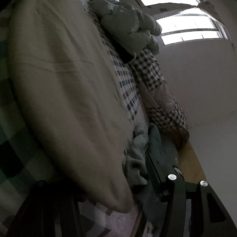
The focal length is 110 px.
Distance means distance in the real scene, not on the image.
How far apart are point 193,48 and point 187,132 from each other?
3.556ft

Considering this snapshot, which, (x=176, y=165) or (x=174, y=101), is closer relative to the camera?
(x=176, y=165)

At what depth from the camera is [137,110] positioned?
53.8cm

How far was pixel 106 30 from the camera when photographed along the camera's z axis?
49.5 centimetres

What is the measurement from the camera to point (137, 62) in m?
0.77

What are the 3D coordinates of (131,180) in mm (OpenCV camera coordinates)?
(24, 119, 195)

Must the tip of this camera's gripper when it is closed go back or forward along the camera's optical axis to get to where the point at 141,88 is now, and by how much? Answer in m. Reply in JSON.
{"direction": "forward", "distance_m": 0.720}

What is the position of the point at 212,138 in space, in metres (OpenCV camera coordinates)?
(1.109, 0.219, 0.977)

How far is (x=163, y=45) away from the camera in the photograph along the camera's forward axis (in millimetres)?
1083

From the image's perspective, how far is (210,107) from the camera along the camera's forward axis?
3.959 feet

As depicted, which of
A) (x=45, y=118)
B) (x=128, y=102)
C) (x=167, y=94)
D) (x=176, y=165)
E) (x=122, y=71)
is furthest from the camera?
(x=167, y=94)

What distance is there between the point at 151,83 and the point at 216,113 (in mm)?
1288

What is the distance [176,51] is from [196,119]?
3.153 ft

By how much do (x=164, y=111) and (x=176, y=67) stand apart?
27.73 inches

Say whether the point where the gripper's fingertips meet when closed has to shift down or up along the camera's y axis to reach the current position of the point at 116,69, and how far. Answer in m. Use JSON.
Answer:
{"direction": "up", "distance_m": 0.238}

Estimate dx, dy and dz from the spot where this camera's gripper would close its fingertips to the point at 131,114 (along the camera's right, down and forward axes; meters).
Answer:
(0.043, -0.058, 0.293)

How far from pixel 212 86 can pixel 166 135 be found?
3.420ft

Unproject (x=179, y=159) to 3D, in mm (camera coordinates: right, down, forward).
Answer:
(597, 394, 930)

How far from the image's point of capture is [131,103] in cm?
47.8

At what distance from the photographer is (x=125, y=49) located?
0.56m

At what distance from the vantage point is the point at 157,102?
87.6 centimetres

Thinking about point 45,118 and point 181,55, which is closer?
point 45,118

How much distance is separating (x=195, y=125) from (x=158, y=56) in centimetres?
108.4

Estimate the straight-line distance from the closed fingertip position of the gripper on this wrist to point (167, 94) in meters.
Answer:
0.91

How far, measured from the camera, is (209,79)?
42.35 inches

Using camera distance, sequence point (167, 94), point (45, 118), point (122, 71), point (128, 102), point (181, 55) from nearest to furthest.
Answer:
point (45, 118), point (128, 102), point (122, 71), point (167, 94), point (181, 55)
